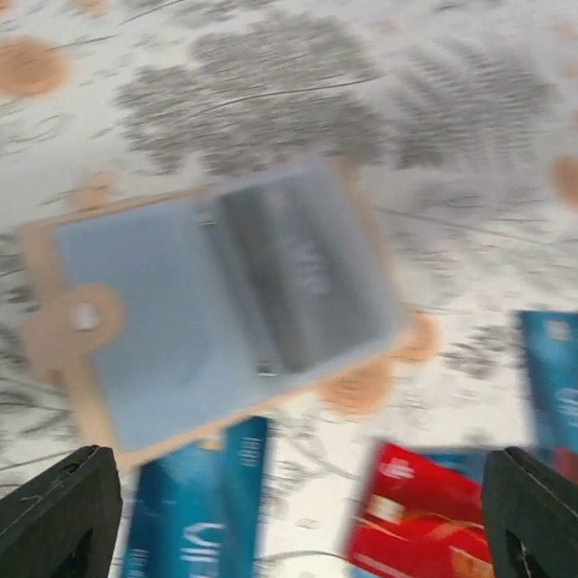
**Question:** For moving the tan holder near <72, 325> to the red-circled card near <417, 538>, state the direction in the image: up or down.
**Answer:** Down

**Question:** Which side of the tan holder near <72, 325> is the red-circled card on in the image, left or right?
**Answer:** Right

